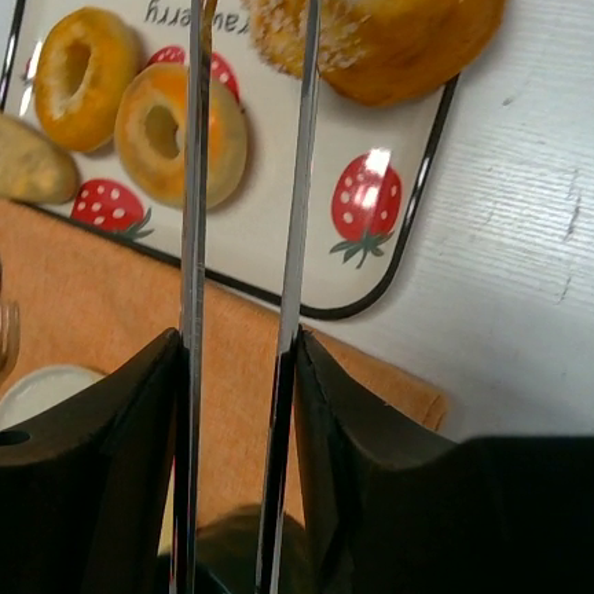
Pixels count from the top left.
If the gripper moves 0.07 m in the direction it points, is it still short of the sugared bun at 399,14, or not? Yes.
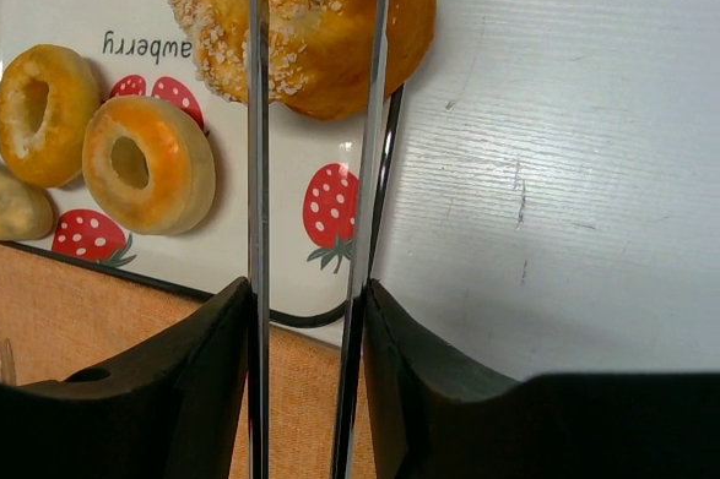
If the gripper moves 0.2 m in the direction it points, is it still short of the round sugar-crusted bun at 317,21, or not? No.
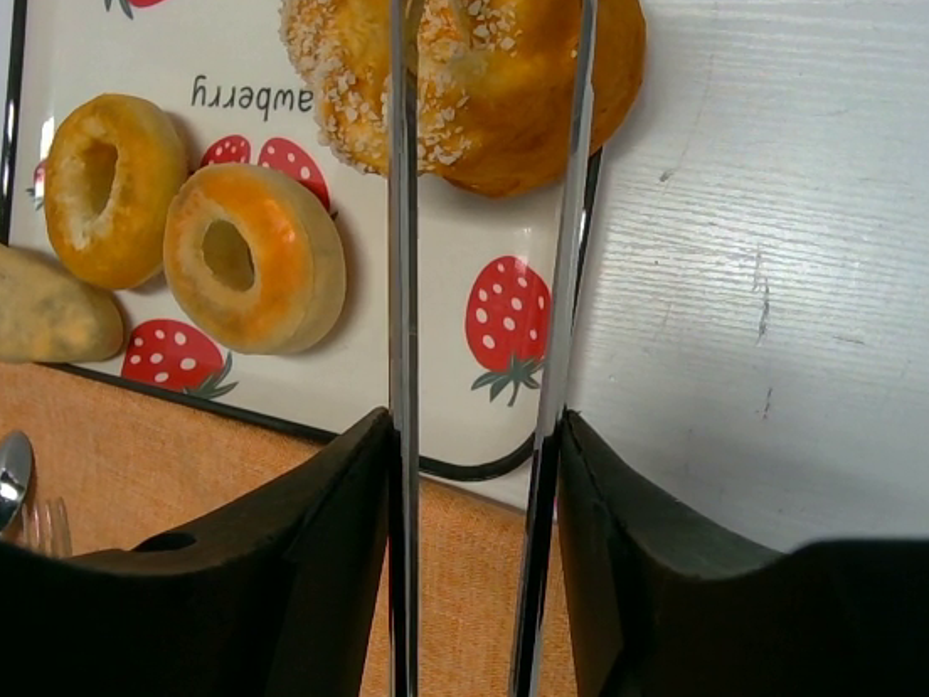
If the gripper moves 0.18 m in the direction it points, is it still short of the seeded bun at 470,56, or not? No.
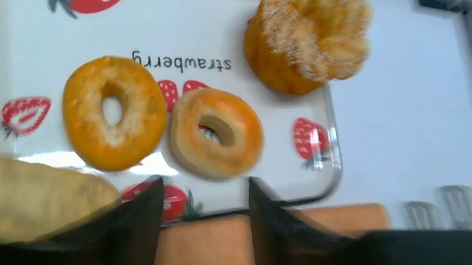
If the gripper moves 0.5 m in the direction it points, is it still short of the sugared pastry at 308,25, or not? No.
